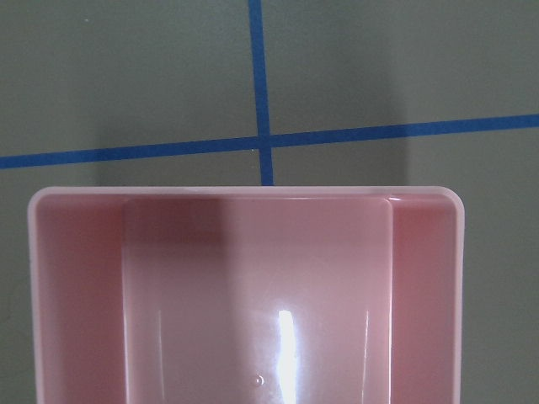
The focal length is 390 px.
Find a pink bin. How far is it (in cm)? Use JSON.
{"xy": [242, 295], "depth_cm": 32.2}
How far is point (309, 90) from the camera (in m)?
0.313
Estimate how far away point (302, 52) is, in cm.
31.1
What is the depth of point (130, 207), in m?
0.320
